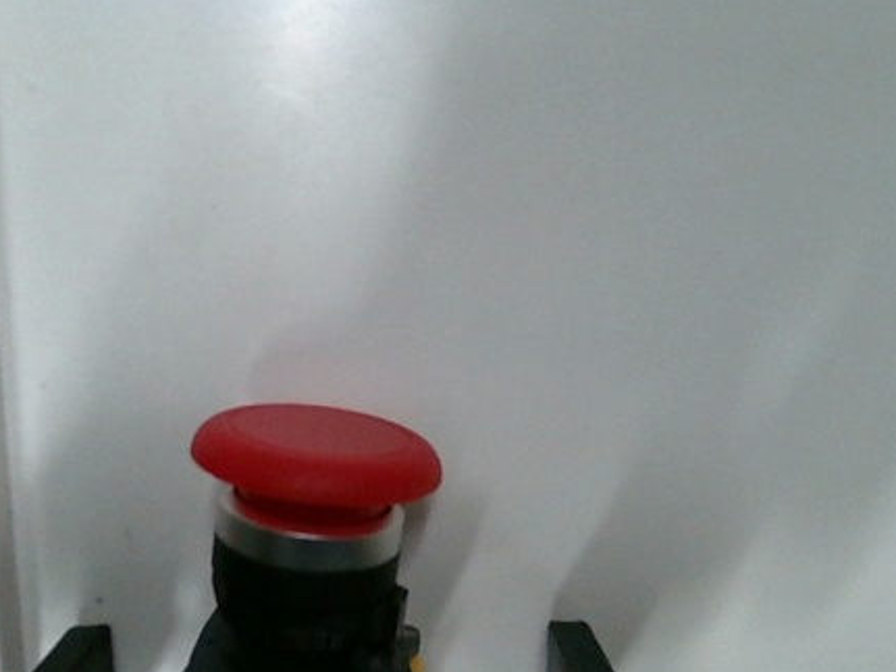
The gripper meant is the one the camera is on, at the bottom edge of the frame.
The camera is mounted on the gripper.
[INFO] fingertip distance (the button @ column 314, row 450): 5.4cm
